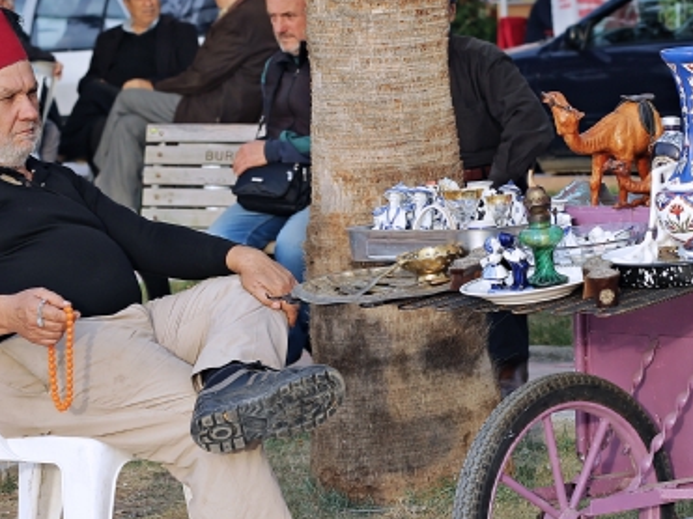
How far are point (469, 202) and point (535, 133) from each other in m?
2.09

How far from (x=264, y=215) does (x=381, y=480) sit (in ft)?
8.65

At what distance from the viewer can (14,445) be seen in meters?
6.41

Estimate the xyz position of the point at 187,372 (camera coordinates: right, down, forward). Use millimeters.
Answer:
(-406, 289, 6339)

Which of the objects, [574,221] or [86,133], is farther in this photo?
[86,133]

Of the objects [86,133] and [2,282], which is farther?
[86,133]

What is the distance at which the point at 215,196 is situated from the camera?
11.0 meters

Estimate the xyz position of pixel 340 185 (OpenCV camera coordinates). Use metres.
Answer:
(-0.02, -0.23, 7.65)

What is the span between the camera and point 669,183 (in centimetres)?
578

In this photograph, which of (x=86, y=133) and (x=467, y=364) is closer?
(x=467, y=364)

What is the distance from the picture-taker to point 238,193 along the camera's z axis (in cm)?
948

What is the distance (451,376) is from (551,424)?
5.50 feet

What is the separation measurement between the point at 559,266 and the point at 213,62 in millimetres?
6226

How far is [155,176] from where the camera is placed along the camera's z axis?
1124cm

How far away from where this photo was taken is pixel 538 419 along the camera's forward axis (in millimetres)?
5921

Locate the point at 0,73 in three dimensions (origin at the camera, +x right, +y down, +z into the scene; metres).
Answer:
(-0.89, -0.48, 6.42)

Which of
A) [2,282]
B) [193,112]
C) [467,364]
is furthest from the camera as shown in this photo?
[193,112]

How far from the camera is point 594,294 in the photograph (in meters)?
5.81

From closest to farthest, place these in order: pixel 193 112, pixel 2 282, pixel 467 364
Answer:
pixel 2 282 < pixel 467 364 < pixel 193 112

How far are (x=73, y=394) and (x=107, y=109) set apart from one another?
798 cm

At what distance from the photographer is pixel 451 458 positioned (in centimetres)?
761

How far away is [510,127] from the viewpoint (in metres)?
8.57

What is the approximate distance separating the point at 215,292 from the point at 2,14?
3.06ft
